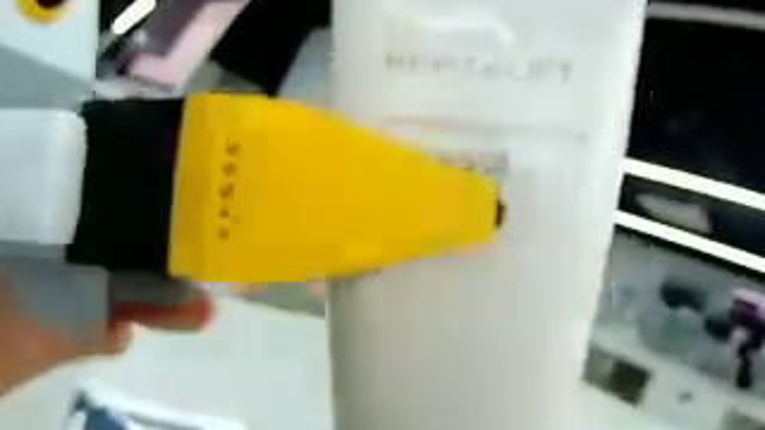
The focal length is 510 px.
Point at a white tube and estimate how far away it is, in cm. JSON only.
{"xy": [488, 51], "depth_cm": 7.1}
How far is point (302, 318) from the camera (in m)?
0.65
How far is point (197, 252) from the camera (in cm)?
6.1
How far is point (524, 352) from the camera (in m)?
0.08
